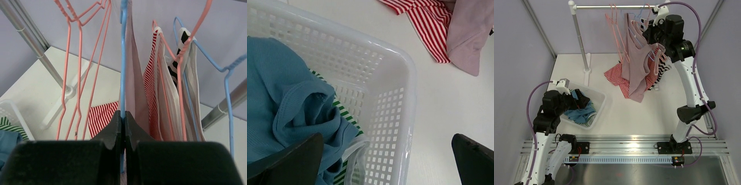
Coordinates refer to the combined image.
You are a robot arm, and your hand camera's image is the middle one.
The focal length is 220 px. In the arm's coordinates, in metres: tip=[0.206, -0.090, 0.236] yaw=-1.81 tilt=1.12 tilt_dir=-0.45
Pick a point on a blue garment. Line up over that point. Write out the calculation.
Blue garment: pixel (255, 94)
Where the gripper would land: (344, 145)
Offset right in the picture: about -0.101 m
Offset up in the picture: about 0.048 m
Picture right, in the arm's axes = (cos(yaw), sin(yaw)) = (cos(-1.81), sin(-1.81)) = (-0.237, -0.972)
Picture up, in the arm's axes = (-sin(yaw), cos(yaw)) = (0.972, -0.237)
Move = offset right * picture right + offset up * picture up = -0.101 * (-0.237, -0.972) + 0.048 * (0.972, -0.237) = (0.071, 0.087) m
New position = tip + move = (0.206, -0.090) + (0.071, 0.087) = (0.277, -0.003) m
Distance to move = sqrt(0.071^2 + 0.087^2) = 0.112 m
Lined up before moving (within 0.02 m)? 0.112 >= 0.02, so no
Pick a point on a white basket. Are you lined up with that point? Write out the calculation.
White basket: pixel (402, 83)
Where the gripper would land: (344, 145)
Offset right in the picture: about 0.078 m
Offset up in the picture: about 0.092 m
Picture right, in the arm's axes = (cos(yaw), sin(yaw)) = (cos(-1.81), sin(-1.81)) = (-0.237, -0.972)
Picture up, in the arm's axes = (-sin(yaw), cos(yaw)) = (0.972, -0.237)
Move = offset right * picture right + offset up * picture up = 0.078 * (-0.237, -0.972) + 0.092 * (0.972, -0.237) = (0.071, -0.098) m
New position = tip + move = (0.206, -0.090) + (0.071, -0.098) = (0.277, -0.188) m
Distance to move = sqrt(0.071^2 + (-0.098)^2) = 0.121 m
Lined up (within 0.02 m)? 0.121 >= 0.02, so no
